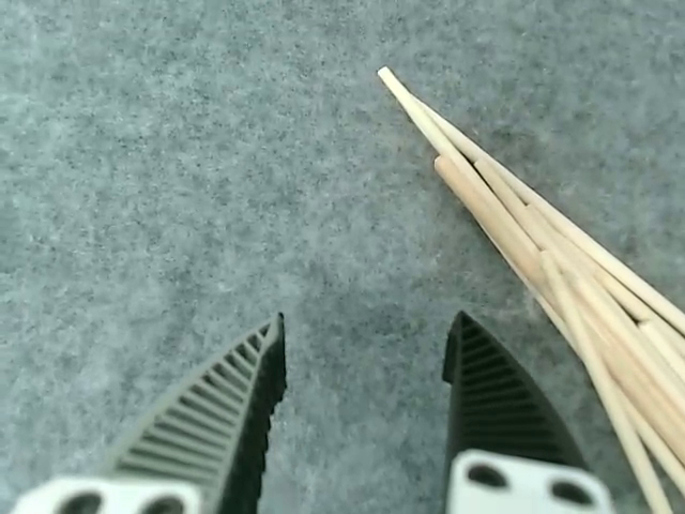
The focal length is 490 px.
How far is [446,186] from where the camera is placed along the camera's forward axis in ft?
0.555

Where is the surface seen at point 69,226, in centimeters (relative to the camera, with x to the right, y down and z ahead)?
(-8.7, -0.9, 16.1)

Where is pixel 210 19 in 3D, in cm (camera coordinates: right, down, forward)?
(-4.4, -8.4, 17.6)

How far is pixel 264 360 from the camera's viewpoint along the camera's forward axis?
10.9 cm

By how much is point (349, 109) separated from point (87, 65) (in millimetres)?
93

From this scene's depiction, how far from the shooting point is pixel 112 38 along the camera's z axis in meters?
0.171

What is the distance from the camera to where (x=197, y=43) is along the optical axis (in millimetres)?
174

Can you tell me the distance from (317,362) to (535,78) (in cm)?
13.4

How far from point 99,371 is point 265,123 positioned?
3.90 inches

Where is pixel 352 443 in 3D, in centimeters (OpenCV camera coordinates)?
(0.7, 6.2, 15.9)

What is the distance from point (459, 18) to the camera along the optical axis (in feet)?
0.623

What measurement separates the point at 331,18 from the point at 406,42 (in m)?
0.030

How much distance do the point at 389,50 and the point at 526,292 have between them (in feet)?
0.332

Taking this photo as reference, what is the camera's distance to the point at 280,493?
156 mm

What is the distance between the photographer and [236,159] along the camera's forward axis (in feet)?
0.550

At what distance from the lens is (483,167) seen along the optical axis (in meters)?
0.158

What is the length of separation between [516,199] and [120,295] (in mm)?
131

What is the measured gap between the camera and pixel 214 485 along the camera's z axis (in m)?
0.076
